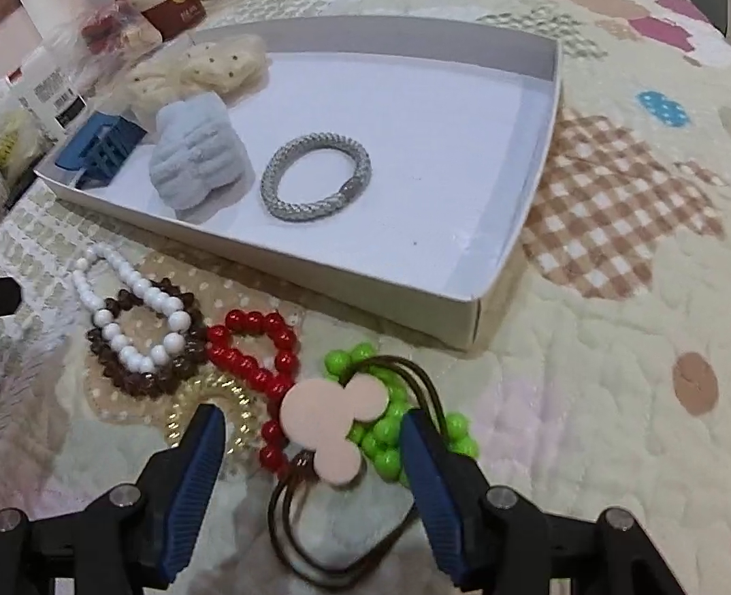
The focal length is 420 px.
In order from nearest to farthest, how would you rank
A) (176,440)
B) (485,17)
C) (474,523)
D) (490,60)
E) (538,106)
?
(474,523)
(176,440)
(538,106)
(490,60)
(485,17)

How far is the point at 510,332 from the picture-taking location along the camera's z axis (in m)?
0.15

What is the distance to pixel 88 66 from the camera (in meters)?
0.35

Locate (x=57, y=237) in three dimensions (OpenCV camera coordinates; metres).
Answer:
(-0.221, -0.046, 0.240)

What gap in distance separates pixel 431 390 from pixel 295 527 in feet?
0.22

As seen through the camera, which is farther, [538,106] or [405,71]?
[405,71]

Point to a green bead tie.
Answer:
(388, 435)

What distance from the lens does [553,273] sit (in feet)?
0.53

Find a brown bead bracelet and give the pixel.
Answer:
(129, 377)

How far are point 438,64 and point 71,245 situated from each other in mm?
285

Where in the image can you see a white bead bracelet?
[136,312]

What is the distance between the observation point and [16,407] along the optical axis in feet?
0.55

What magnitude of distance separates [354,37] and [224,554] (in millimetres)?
331

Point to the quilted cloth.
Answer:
(667, 264)

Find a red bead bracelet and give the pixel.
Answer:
[258, 346]

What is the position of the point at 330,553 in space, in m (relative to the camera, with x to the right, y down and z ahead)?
(-0.009, 0.085, 0.120)

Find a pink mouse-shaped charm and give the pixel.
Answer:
(333, 421)

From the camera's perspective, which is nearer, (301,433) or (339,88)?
(301,433)

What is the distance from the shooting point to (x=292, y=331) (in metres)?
0.16

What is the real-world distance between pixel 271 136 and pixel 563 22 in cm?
28.4

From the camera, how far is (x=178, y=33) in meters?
0.43

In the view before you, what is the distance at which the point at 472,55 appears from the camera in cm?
24.6

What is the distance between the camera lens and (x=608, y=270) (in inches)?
6.23
